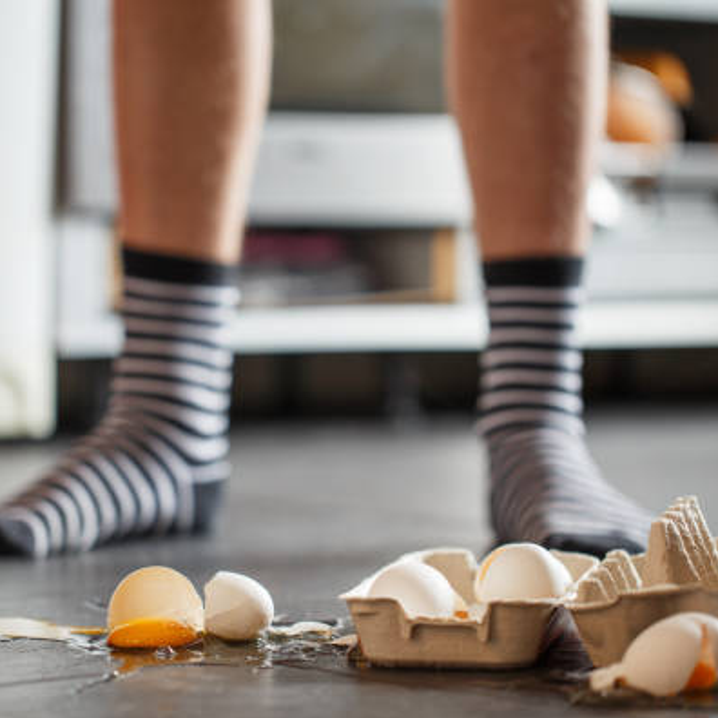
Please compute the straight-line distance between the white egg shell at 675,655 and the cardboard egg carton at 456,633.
Approximately 0.12 m.
